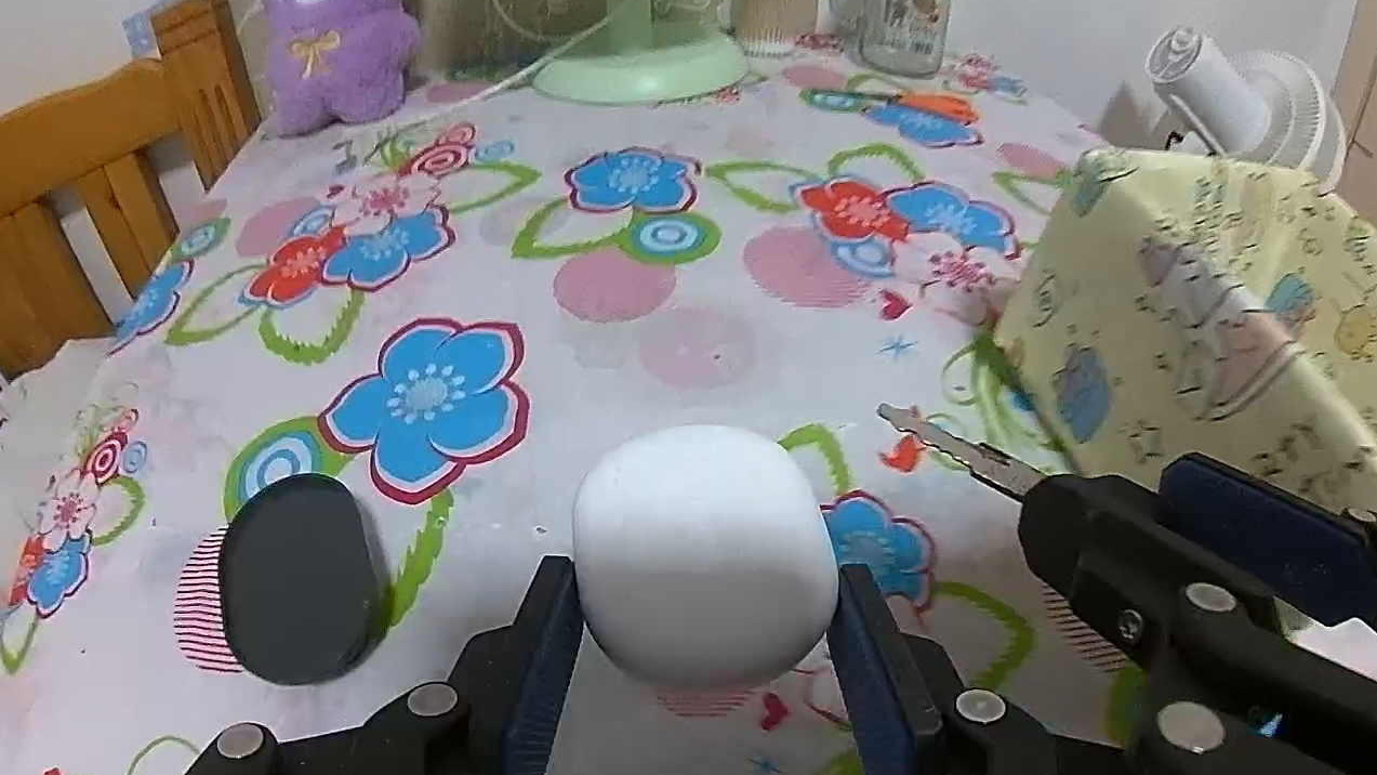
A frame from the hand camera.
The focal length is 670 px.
To place the white rounded case near (706, 552) at the black oval disc near (299, 579), the robot would have to move it horizontally to the left in the image.
toward the white rounded case near (706, 552), the camera-relative depth direction for the black oval disc near (299, 579): closer
